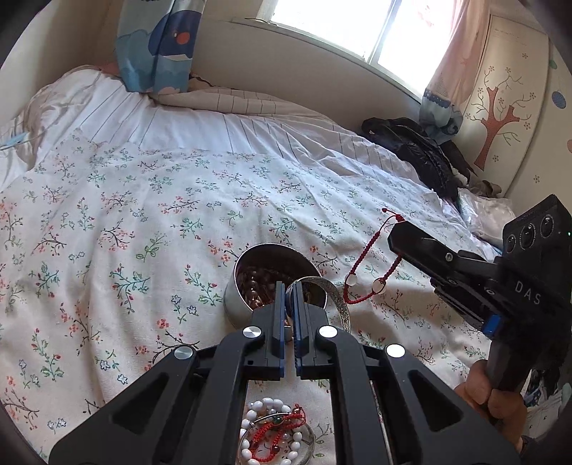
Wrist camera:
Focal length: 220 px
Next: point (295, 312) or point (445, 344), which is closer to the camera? point (295, 312)
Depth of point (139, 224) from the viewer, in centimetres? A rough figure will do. 24cm
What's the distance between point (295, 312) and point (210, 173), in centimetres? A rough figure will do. 37cm
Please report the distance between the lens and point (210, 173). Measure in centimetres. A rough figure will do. 40cm
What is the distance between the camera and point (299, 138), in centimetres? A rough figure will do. 67cm
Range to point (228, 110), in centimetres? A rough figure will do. 69cm
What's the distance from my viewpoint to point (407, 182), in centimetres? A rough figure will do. 74cm
